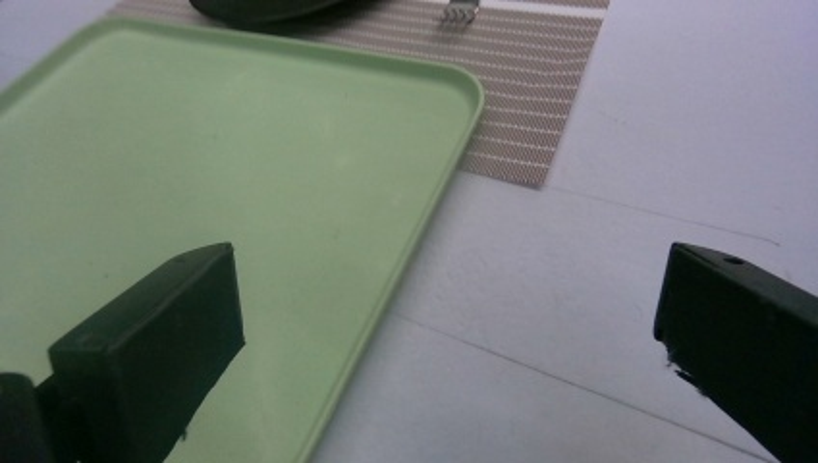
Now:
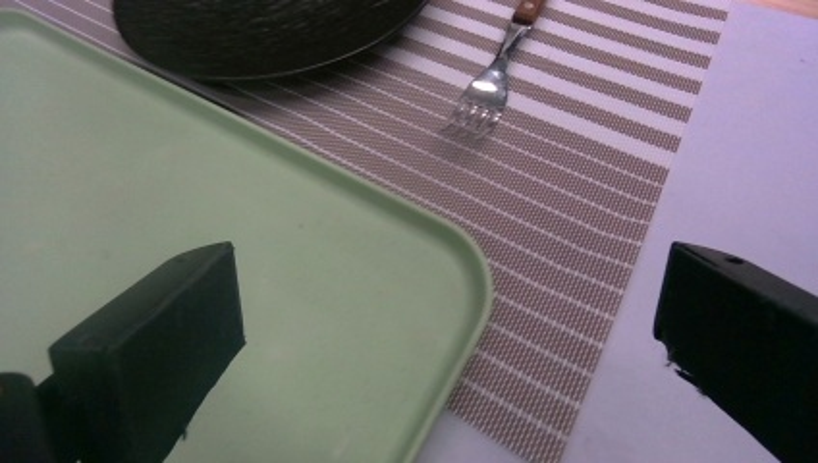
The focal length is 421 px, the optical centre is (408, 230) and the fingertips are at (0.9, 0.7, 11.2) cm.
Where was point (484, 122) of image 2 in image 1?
[465, 17]
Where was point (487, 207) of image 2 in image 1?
[473, 63]
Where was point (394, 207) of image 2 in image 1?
[410, 67]
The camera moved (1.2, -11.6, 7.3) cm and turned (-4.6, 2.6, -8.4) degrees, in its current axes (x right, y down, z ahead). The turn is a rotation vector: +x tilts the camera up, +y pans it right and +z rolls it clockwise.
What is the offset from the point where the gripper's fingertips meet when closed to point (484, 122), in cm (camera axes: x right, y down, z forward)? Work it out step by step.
In image 1: (465, 17)
Lens distortion: small
Without the rotation = (465, 17) rotated by (4.6, -2.6, 8.4) degrees = (482, -16)
Disparity in y = -16 - 122 = -138 px
Pixels from centre = -16 - 230 = -246 px
Depth = (focal length * move down - pixels from centre * move ahead) / disparity = (421 * (-11.6) - (-246) * 7.3) / (-138) = (-4883.6 - (-1795.8)) / (-138) = -3087.8 / (-138) = 22.4 cm
Right of the camera = (x - centre x) * depth / focal length = (484 - 408) * 22.4 / 421 = 4.0 cm
Down from the camera = (y - centre y) * depth / focal length = (122 - 230) * 22.4 / 421 = -5.7 cm
From the fingertips = (right, down, depth) - fingertips = (4.0, -5.7, 22.4) - (0.9, 0.7, 11.2) = (3.1, -6.4, 11.2) cm
If I closed now, would that point be between the fingertips? no
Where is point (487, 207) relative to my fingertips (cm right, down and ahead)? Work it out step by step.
In image 1: (473, 63)
Lens distortion: small
Without the rotation = (473, 63) rotated by (4.6, -2.6, 8.4) degrees = (482, 34)
Disparity in y = 34 - 207 = -173 px
Pixels from centre = 34 - 230 = -196 px
Depth = (focal length * move down - pixels from centre * move ahead) / disparity = (421 * (-11.6) - (-196) * 7.3) / (-173) = (-4883.6 - (-1430.8)) / (-173) = -3452.8 / (-173) = 20.0 cm
Right of the camera = (x - centre x) * depth / focal length = (487 - 408) * 20.0 / 421 = 3.8 cm
Down from the camera = (y - centre y) * depth / focal length = (207 - 230) * 20.0 / 421 = -1.1 cm
From the fingertips = (right, down, depth) - fingertips = (3.8, -1.1, 20.0) - (0.9, 0.7, 11.2) = (2.9, -1.8, 8.8) cm
If I closed now, would that point be between the fingertips? no
